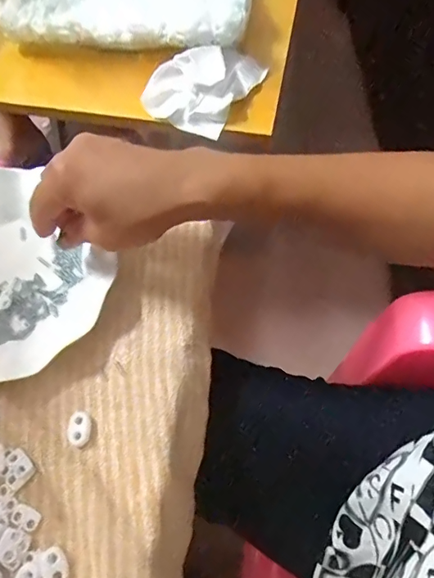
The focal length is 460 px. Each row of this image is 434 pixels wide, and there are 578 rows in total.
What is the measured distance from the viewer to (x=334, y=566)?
0.307 metres

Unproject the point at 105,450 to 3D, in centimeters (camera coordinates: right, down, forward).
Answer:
(-7.7, 11.1, 31.4)

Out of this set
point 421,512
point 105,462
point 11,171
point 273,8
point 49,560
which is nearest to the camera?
point 421,512

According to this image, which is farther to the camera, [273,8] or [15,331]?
[273,8]

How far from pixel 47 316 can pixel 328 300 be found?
64.9 cm

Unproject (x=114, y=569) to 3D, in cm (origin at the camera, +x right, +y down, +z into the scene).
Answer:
(-6.3, 17.2, 28.1)

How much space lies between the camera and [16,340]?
1.121 ft

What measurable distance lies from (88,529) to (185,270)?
194 millimetres

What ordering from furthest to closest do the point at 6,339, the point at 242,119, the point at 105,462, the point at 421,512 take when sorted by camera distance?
1. the point at 242,119
2. the point at 6,339
3. the point at 105,462
4. the point at 421,512

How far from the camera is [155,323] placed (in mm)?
350

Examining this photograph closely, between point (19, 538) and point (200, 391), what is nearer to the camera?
point (19, 538)

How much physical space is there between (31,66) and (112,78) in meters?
0.093

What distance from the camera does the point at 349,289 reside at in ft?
2.895

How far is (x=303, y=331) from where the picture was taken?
91.8cm

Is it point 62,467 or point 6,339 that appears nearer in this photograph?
point 62,467

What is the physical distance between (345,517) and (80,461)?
182mm

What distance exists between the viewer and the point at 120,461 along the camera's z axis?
31.0 centimetres

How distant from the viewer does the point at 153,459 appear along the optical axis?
1.014ft

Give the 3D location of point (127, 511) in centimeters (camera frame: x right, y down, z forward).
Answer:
(-5.8, 14.3, 29.5)

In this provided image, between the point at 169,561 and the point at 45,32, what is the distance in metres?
0.499

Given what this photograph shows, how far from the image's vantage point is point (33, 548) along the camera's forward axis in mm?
287

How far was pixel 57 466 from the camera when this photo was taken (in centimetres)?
30.1

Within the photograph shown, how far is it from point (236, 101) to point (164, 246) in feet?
0.555
